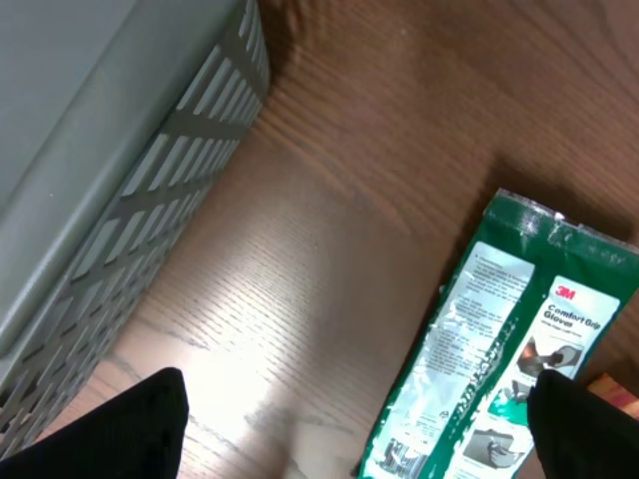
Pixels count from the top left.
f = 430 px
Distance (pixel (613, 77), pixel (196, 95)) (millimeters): 342
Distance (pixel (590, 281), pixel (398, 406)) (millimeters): 191
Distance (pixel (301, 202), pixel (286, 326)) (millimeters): 111
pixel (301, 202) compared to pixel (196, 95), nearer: pixel (196, 95)
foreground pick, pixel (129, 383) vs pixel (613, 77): pixel (613, 77)
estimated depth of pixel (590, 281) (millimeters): 325
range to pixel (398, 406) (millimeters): 373
